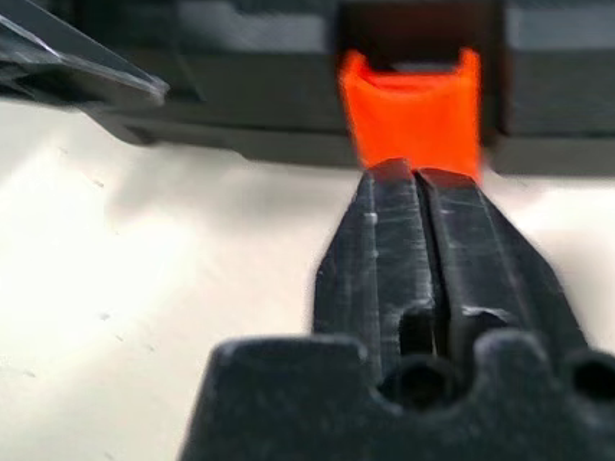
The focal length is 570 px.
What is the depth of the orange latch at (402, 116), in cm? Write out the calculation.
Physical size ≈ 3.1 cm
Edge pixels: (345, 118), (479, 115)
Size in the image = √((479 - 345)² + (118 - 115)²) = 134 px
Distance from the camera = focal length × physical size / size in the image = 570 × 3.1 / 134 = 13.2 cm
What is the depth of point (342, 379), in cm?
6.1
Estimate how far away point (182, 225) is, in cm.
17.5
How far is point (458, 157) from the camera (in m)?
0.130
